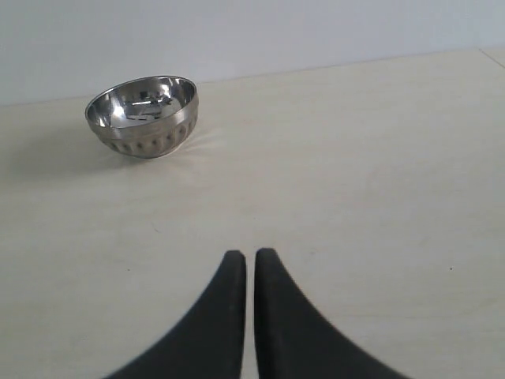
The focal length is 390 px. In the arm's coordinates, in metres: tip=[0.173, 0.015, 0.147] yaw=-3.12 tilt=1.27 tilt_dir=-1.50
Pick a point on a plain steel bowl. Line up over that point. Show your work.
Plain steel bowl: pixel (140, 130)
Spot straight below the gripper: below the picture
Error right in the picture: about -0.132 m
Error up in the picture: about 0.290 m
Picture right, in the arm's axes = (cos(yaw), sin(yaw)) = (cos(-3.12), sin(-3.12)) = (-1.000, -0.022)
Picture up, in the arm's axes = (-sin(yaw), cos(yaw)) = (0.022, -1.000)
Move = error right * picture right + error up * picture up = -0.132 * (-1.000, -0.022) + 0.290 * (0.022, -1.000) = (0.138, -0.287) m
New position = tip + move = (0.173, 0.015) + (0.138, -0.287) = (0.311, -0.272) m
Length of the move = sqrt(0.138^2 + (-0.287)^2) = 0.318 m
Lined up to begin with (within 0.02 m)? 0.318 >= 0.02, so no
